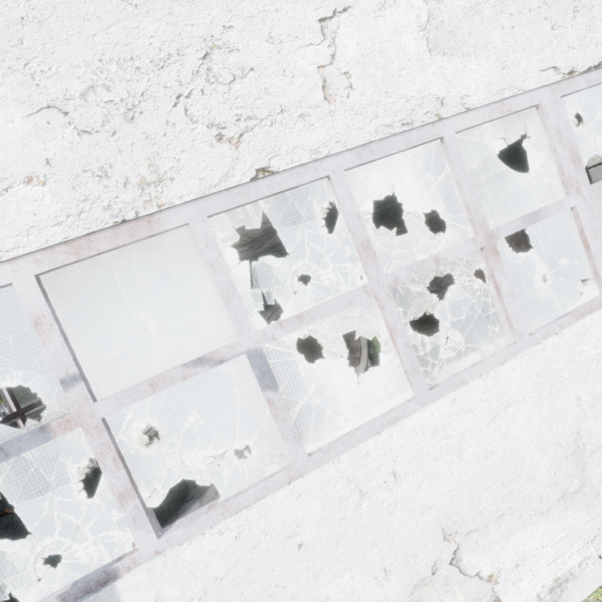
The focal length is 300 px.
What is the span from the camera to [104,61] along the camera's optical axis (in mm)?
2322

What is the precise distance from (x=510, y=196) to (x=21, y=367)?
4653 centimetres

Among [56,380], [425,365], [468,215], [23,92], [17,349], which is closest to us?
[23,92]

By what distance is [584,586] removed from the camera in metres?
3.20

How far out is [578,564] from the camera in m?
3.19

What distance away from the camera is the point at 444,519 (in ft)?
9.39

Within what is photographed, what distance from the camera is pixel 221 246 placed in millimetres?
13469

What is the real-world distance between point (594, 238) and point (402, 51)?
2926 mm

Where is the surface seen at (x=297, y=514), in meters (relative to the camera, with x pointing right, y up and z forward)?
(-0.03, -1.82, 2.56)

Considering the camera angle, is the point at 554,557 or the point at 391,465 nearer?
the point at 391,465

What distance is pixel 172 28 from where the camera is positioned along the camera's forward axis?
2434 millimetres

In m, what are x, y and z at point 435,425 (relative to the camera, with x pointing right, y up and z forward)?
(1.28, -1.19, 2.87)

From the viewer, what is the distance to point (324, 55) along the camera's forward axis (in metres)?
2.71

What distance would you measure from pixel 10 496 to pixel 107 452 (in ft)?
18.2

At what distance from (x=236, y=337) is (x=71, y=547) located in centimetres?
1529

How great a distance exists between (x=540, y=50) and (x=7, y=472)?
31.7 ft

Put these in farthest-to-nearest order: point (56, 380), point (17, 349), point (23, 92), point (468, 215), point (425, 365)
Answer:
point (56, 380)
point (425, 365)
point (17, 349)
point (468, 215)
point (23, 92)

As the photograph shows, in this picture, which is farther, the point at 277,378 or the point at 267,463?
the point at 277,378

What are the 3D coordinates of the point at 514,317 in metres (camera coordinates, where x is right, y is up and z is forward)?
(2.22, -0.17, 3.13)

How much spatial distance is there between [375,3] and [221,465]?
10.3m

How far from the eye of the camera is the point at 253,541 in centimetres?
248

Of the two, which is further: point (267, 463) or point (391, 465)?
point (267, 463)

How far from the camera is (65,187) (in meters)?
2.25
